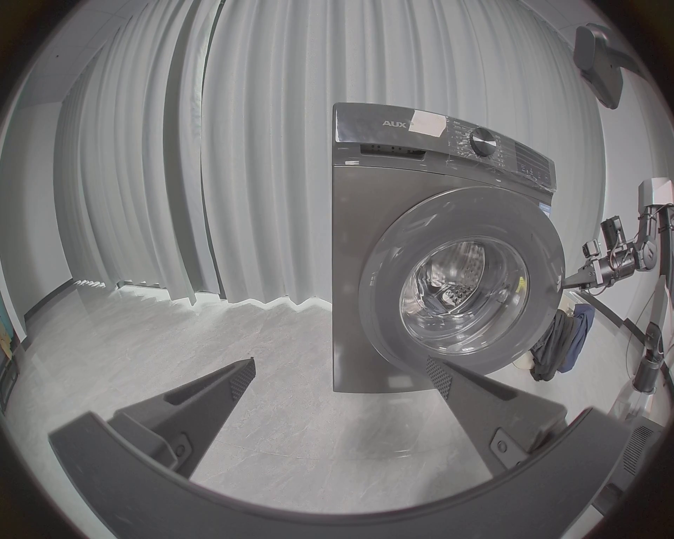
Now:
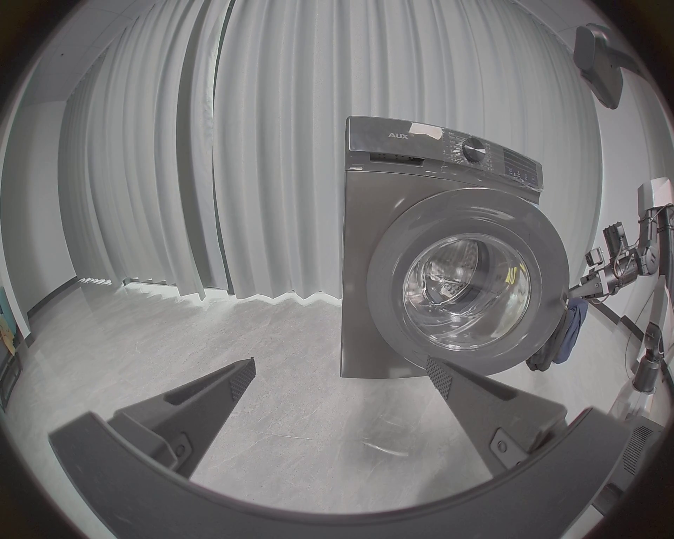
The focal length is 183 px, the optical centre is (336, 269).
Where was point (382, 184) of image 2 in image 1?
[377, 181]
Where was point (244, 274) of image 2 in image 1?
[236, 277]
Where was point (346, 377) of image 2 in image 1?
[339, 391]
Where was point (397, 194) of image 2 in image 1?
[394, 193]
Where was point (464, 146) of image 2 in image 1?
[472, 138]
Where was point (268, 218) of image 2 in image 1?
[259, 219]
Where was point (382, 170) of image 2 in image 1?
[376, 165]
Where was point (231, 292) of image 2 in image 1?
[222, 296]
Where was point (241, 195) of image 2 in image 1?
[230, 196]
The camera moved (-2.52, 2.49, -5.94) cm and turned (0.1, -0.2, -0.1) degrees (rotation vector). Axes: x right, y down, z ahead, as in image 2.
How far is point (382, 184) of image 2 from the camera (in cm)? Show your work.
In image 1: (377, 181)
Lens distortion: small
With the camera's turn undone = (377, 181) rotated by (-0.1, 0.2, 0.1) degrees = (378, 181)
Disparity in x = 378 - 382 = -4 px, too small to triangulate
Estimated depth: about 37.5 cm
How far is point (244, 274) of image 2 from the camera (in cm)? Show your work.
In image 1: (236, 277)
Lens distortion: too large to triangulate
Estimated depth: about 111.0 cm
